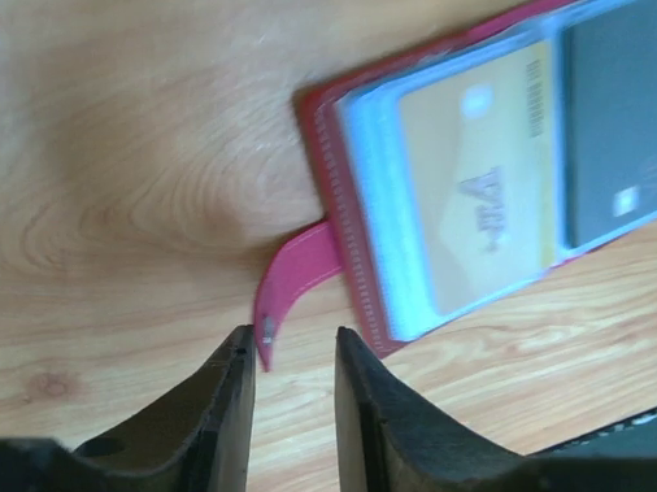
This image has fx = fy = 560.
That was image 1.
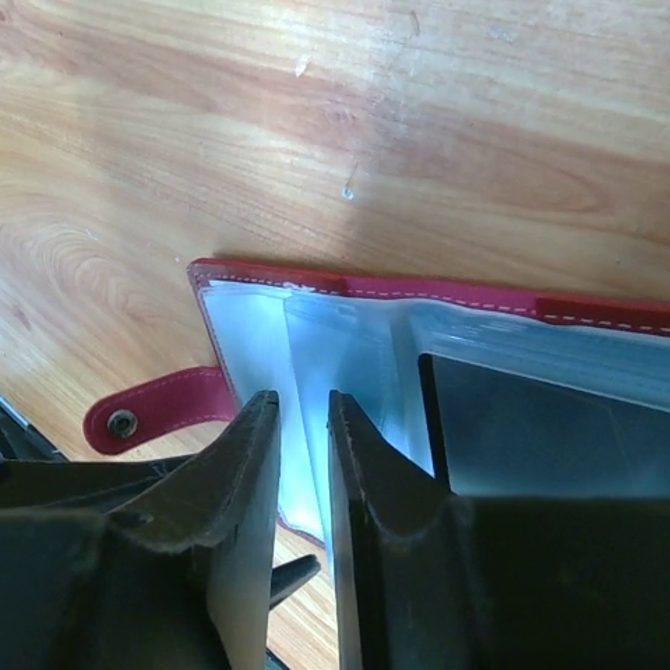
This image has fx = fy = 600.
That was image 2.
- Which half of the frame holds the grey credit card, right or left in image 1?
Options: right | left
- right
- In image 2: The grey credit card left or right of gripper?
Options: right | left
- right
